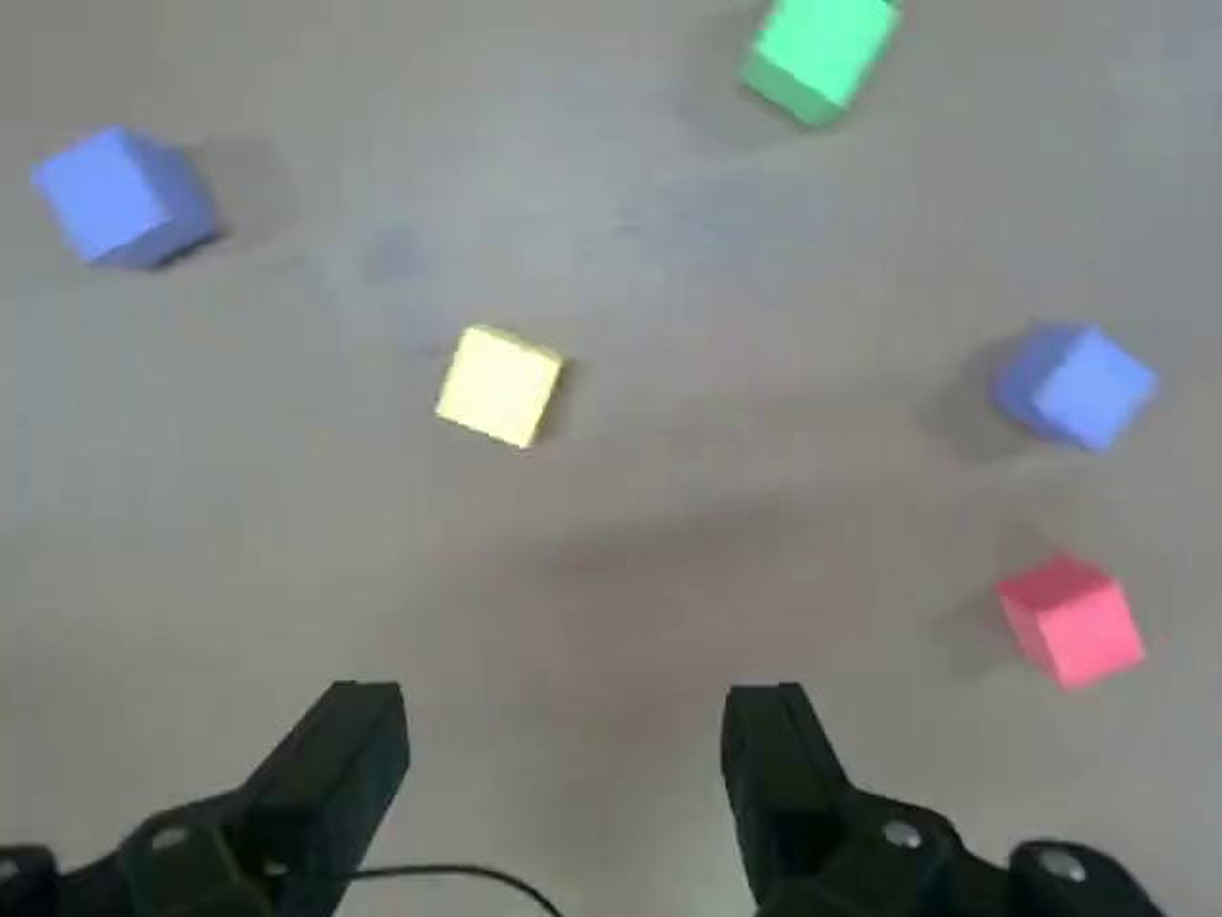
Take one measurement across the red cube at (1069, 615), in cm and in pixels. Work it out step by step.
Real size ≈ 8.8 cm
Opposite edges: (1046, 561), (1097, 679)
Size in pixels = sqrt((1097 - 1046)^2 + (679 - 561)^2) = 129 px
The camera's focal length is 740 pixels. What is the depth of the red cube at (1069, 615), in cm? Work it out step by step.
Depth = focal length * real size / size in pixels = 740 * 8.8 / 129 = 50.5 cm
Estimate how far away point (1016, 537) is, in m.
0.553
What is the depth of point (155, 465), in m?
0.533
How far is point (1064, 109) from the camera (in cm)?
48.8
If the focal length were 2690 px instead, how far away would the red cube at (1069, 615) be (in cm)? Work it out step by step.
Depth = focal length * real size / size in pixels = 2690 * 8.8 / 129 = 183.5 cm
